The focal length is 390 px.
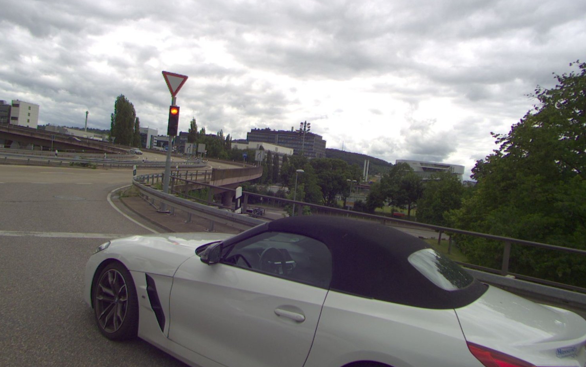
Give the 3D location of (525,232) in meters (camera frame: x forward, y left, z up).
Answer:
(14.71, -8.57, -1.72)

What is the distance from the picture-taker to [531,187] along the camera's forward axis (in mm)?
14355

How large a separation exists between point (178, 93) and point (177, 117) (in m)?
1.06

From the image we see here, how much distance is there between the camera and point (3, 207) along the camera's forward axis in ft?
31.6

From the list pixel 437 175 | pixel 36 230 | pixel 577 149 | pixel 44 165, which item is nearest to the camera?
pixel 36 230

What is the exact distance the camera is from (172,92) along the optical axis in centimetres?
1233

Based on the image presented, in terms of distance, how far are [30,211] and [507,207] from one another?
20.4 meters

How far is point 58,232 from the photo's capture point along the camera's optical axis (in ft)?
24.8

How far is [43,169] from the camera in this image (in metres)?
27.7

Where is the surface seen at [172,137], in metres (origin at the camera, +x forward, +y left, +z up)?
(12.00, 3.77, 1.38)

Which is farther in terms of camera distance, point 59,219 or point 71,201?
point 71,201

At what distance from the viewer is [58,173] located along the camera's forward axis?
84.3 feet

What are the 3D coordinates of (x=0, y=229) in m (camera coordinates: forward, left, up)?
(7.01, 5.45, -0.82)

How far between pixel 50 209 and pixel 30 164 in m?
22.5

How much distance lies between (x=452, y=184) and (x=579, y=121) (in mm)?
39712

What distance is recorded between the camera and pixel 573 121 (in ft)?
54.6

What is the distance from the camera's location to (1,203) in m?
10.1

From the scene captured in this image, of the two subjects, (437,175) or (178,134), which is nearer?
(178,134)

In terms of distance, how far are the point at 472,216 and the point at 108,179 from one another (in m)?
23.4

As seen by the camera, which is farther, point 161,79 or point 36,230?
point 161,79

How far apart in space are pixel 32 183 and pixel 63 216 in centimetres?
982

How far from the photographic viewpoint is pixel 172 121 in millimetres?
11975

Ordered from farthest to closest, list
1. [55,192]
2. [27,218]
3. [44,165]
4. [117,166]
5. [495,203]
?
[117,166] → [44,165] → [495,203] → [55,192] → [27,218]
